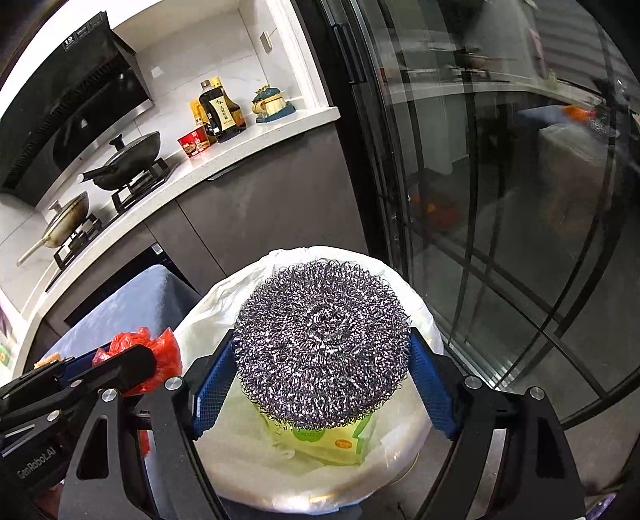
Give the pixel coordinates of the round steel wool scourer. -> <322, 340>
At which pixel can you see the red bag, and how far away, in m? -> <156, 352>, 0.108 metres
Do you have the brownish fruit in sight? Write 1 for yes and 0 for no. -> 0
